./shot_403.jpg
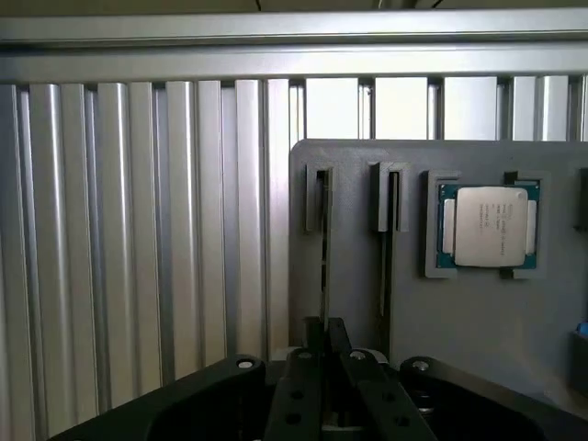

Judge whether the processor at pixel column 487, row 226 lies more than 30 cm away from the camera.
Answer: No.
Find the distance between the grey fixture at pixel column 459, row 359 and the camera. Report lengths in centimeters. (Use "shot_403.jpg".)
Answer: ~20.4 cm.
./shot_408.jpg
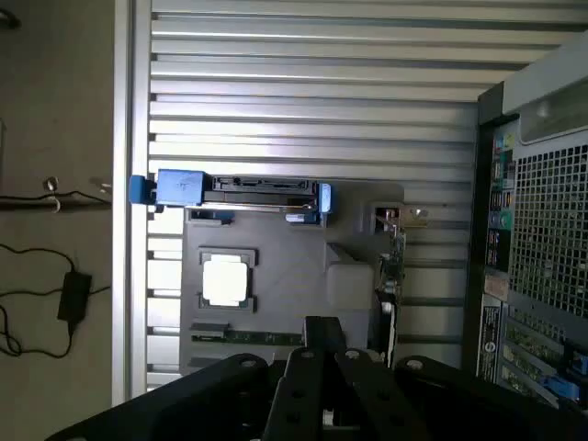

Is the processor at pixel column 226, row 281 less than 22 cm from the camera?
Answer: No.
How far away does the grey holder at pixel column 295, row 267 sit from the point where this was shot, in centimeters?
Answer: ~35.9 cm.
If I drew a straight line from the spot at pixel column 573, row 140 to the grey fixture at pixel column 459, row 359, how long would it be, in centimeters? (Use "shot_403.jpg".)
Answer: ~14.2 cm.
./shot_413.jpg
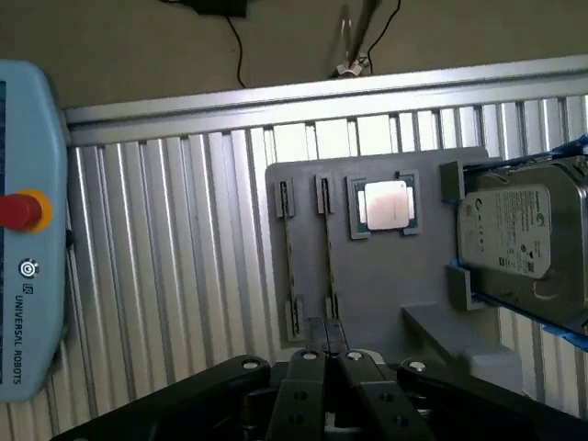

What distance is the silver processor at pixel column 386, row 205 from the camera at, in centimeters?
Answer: ~32.2 cm.
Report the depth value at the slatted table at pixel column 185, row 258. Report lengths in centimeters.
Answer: ~34.6 cm.
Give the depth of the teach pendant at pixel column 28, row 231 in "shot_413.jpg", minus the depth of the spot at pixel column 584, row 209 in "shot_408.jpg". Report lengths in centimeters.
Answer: 7.1 cm.
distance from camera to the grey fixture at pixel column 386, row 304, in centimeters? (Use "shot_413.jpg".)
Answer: ~33.8 cm.
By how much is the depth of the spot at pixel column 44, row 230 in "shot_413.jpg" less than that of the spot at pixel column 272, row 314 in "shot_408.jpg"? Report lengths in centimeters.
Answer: 6.1 cm.
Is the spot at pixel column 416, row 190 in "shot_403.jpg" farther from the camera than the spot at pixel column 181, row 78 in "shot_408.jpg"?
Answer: No.
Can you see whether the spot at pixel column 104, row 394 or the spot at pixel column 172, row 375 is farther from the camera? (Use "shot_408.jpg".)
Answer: The spot at pixel column 104, row 394.
